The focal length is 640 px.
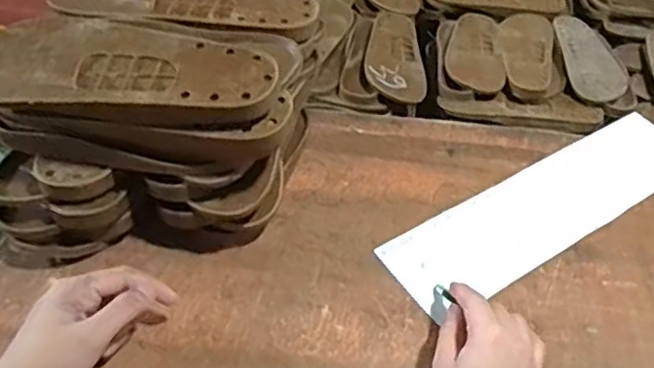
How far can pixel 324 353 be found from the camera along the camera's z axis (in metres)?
0.516

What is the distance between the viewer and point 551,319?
1.743 ft

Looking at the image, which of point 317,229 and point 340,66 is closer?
point 317,229

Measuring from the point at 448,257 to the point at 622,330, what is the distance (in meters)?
0.164

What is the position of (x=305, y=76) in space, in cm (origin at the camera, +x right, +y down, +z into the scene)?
(-1.8, -11.0, 65.7)

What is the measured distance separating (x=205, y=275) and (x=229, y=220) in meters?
0.053

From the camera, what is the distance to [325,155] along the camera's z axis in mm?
690

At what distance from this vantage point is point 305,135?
0.700 meters

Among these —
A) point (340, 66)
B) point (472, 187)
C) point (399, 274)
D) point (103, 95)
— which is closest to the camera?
point (103, 95)

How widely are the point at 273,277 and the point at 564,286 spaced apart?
0.854 feet

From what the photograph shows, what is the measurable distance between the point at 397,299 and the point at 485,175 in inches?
7.42

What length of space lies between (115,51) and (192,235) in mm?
171

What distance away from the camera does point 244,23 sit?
1.933 feet

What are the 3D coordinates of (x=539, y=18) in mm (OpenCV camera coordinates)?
(398, -308, 1139)

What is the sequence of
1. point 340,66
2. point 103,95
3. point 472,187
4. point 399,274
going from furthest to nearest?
point 340,66, point 472,187, point 399,274, point 103,95

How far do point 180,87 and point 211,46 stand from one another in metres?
0.051

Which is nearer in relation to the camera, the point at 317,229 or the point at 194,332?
the point at 194,332

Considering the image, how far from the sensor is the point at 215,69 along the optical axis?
20.14 inches

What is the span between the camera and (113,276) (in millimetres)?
499

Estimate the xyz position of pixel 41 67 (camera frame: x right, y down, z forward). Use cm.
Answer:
(-21.4, -9.0, 52.3)

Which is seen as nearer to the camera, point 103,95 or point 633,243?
point 103,95

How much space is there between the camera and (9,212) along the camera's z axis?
580mm

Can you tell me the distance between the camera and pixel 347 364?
1.669 ft
